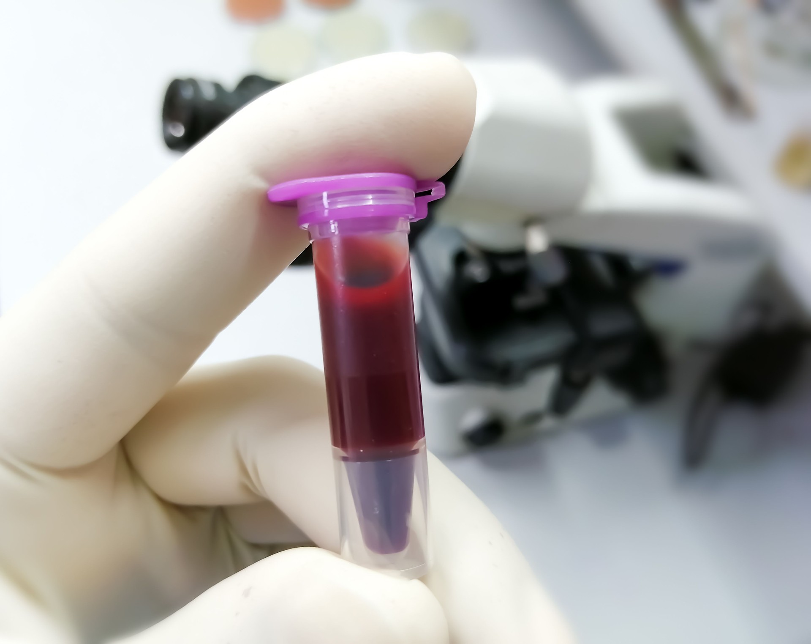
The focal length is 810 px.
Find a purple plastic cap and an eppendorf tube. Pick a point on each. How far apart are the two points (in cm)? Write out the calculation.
Purple plastic cap: at (357, 184), depth ≈ 8.5 cm
Eppendorf tube: at (371, 358), depth ≈ 8.8 cm
Difference in the image plane ≈ 1.9 cm
Depth difference = 8.8 − 8.5 = 0.3 cm
Total distance = √(difference in the image plane² + depth difference²) = √(1.9² + 0.3²) = 1.9 cm
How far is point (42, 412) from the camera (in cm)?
9.2
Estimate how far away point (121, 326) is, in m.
0.09
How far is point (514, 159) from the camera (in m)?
0.13
